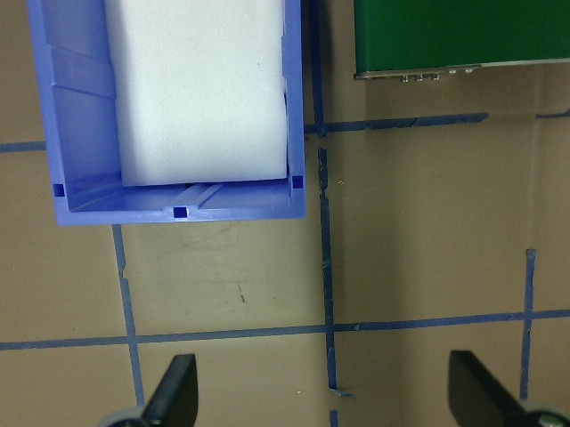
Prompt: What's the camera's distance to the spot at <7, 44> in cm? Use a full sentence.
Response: The camera is separated from the spot at <7, 44> by 42.6 cm.

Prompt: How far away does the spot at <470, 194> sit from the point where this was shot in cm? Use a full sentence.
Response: The spot at <470, 194> appears at a camera distance of 45.2 cm.

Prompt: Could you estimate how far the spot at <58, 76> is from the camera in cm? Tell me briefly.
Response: The spot at <58, 76> sits 32.8 cm from the camera.

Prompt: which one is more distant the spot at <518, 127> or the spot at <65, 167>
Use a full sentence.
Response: Of the spot at <518, 127> and the spot at <65, 167>, the one farther from the camera is the spot at <518, 127>.

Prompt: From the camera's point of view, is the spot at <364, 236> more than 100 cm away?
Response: No

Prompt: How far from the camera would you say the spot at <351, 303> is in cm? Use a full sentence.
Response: The camera sees the spot at <351, 303> at a depth of 48.2 cm.

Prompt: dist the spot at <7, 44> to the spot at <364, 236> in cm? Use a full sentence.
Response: The Euclidean distance from the spot at <7, 44> to the spot at <364, 236> measures 43.0 cm.

